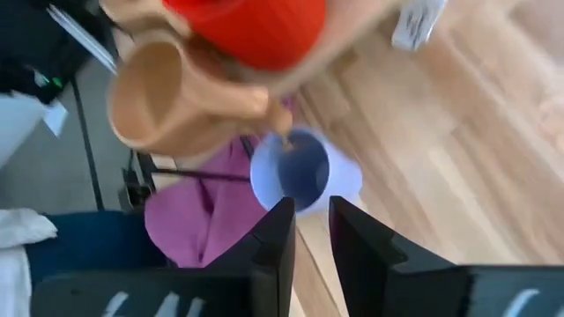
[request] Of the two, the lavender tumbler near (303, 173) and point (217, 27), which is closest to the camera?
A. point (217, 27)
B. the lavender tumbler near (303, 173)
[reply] A. point (217, 27)
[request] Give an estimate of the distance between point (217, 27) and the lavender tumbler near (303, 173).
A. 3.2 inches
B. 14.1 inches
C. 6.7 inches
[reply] C. 6.7 inches
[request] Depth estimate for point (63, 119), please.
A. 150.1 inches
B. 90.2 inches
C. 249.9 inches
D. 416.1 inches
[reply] B. 90.2 inches
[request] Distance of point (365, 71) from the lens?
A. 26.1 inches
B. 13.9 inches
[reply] B. 13.9 inches
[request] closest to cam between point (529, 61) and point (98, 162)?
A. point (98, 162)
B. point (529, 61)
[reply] B. point (529, 61)
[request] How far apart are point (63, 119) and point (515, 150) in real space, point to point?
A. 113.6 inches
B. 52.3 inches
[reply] A. 113.6 inches
